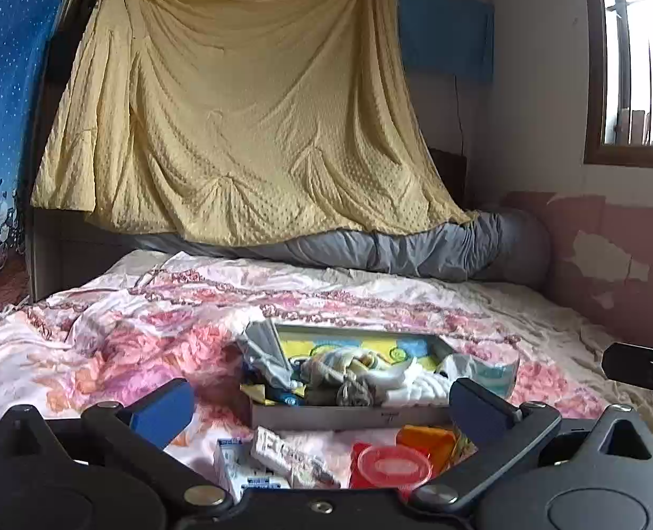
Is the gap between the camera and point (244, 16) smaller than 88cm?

no

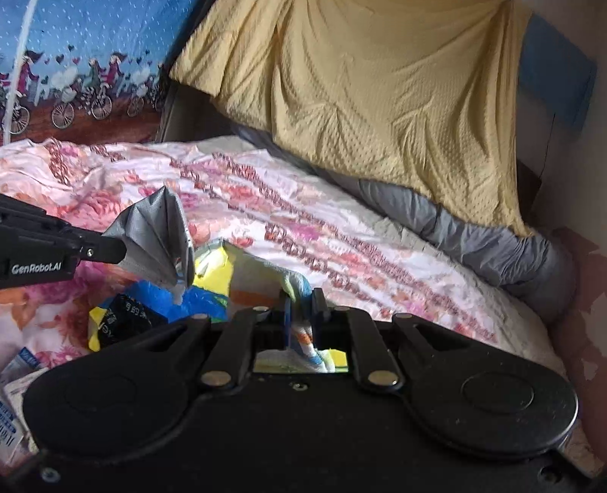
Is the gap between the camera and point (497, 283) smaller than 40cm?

no

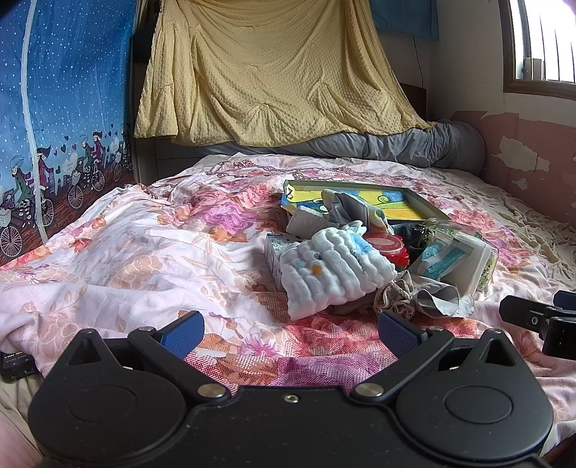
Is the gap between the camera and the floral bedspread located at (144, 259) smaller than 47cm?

yes

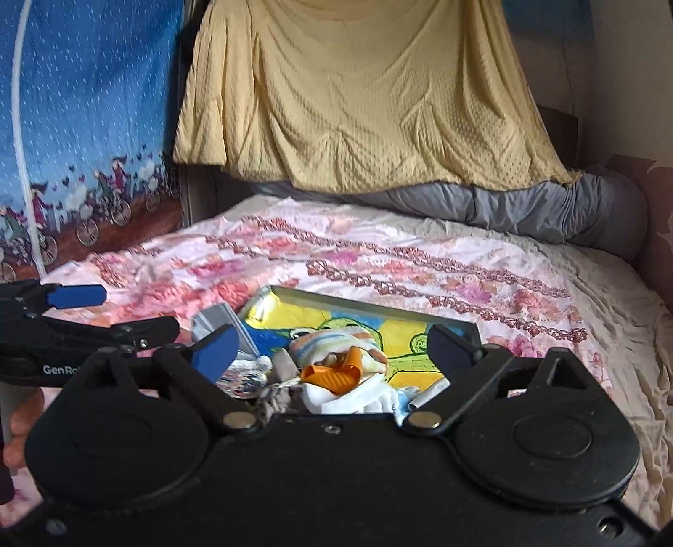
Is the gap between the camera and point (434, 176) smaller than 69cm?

no

